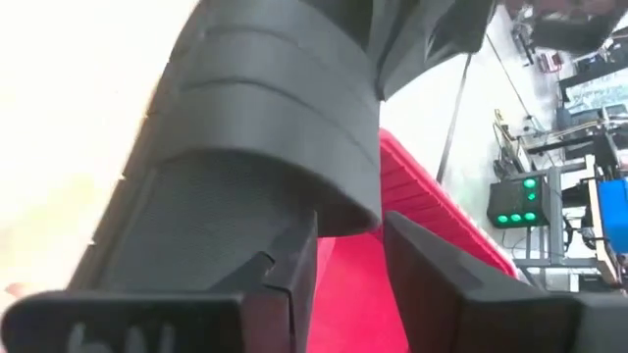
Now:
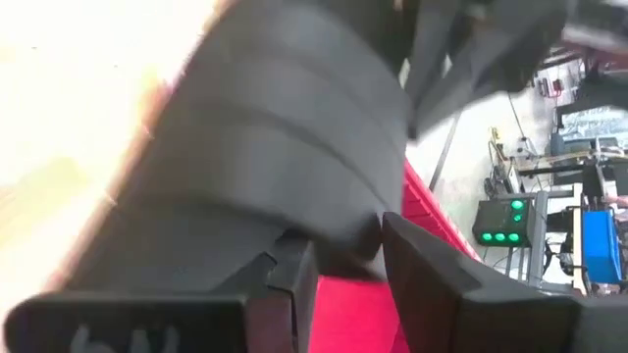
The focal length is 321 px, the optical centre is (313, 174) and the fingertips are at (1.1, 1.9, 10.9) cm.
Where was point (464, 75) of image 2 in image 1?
[418, 37]
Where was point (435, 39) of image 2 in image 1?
[390, 8]
